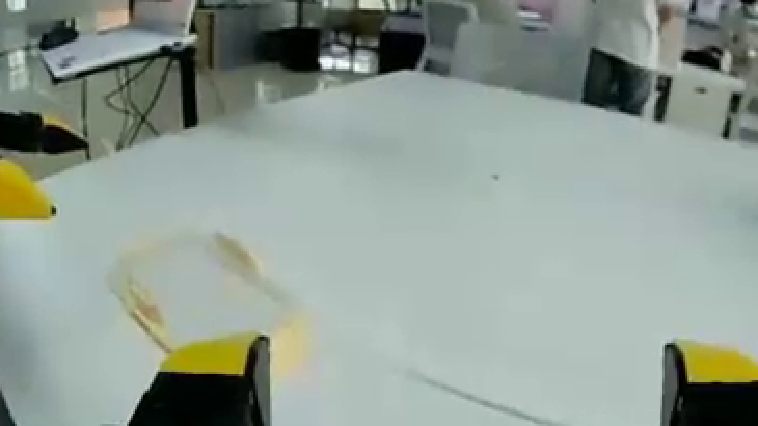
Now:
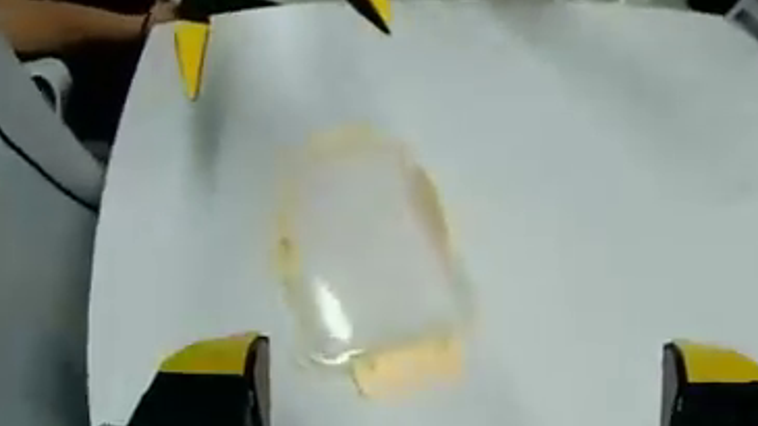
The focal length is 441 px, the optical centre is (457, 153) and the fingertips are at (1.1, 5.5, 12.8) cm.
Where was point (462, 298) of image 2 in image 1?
[287, 304]
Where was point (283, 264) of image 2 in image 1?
[154, 328]
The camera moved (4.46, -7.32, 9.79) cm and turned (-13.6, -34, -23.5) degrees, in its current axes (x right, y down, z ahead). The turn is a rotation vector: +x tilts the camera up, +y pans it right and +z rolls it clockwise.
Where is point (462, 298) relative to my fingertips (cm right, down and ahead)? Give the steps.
Match in image 1: (287, 304)
Lens distortion: large, but it has little effect on this depth
Corrected for the turn = (287, 304) rotated by (13.6, 34, 23.5) degrees = (533, 168)
Disparity in y = 168 - 298 = -130 px
Pixels from centre = 168 - 153 = 15 px
Depth = (focal length * move down - pixels from centre * move ahead) / disparity = (441 * (-7.32) - 15 * 9.79) / (-130) = (-3228.12 - 146.85) / (-130) = -3374.97 / (-130) = 26.0 cm
Right of the camera: about 0.3 cm
Down from the camera: about 8.9 cm
Offset = (right, down, depth) - fingertips = (0.3, 8.9, 26.0) - (1.1, 5.5, 12.8) = (-0.8, 3.4, 13.2) cm
Between the fingers? no
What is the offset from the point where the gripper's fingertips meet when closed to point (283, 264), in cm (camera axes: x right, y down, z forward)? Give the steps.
Match in image 1: (154, 328)
Lens distortion: too large to triangulate
Depth: about 24.8 cm
Right of the camera: about -10.6 cm
Down from the camera: about 6.8 cm
Offset = (right, down, depth) - fingertips = (-10.6, 6.8, 24.8) - (1.1, 5.5, 12.8) = (-11.7, 1.3, 12.0) cm
Between the fingers? no
